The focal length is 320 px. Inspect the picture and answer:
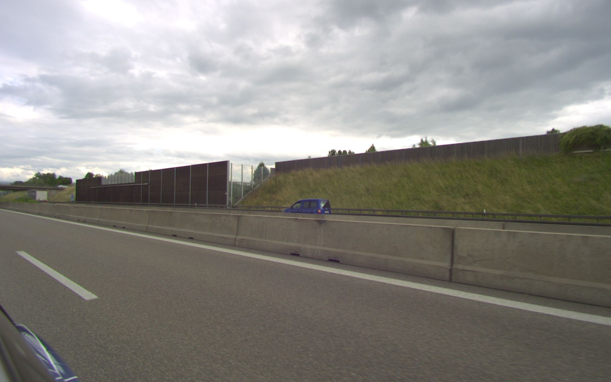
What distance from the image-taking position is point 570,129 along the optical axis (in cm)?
2942

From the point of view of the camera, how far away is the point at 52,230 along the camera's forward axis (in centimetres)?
1502

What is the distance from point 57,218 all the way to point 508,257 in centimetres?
2741

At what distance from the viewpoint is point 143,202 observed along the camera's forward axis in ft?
203

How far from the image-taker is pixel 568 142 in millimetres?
28954

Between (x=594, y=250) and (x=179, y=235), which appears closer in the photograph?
(x=594, y=250)

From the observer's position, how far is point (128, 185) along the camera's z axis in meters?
67.3

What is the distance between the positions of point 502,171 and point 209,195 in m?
36.7

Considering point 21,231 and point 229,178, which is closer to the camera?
point 21,231

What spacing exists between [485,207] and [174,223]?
83.0ft

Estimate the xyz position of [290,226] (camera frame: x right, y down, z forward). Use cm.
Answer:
(-38, 86, 804)

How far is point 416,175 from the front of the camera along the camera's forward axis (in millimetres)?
36334

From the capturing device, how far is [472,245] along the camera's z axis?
5.34m

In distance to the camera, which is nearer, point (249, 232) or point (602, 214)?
point (249, 232)

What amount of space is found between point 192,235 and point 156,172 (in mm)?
54076

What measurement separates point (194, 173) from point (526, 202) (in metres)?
42.6

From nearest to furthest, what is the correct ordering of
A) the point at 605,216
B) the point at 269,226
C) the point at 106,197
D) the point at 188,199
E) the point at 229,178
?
the point at 269,226
the point at 605,216
the point at 229,178
the point at 188,199
the point at 106,197

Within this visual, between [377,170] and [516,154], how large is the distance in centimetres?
1450

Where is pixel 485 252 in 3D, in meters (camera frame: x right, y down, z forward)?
(2.87, 0.95, 5.18)

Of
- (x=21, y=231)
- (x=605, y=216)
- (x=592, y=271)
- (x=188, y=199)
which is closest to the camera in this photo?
(x=592, y=271)

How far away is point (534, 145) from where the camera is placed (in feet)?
103

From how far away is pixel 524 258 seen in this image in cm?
488

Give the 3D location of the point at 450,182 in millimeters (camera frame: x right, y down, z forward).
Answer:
(14317, -783, 32163)
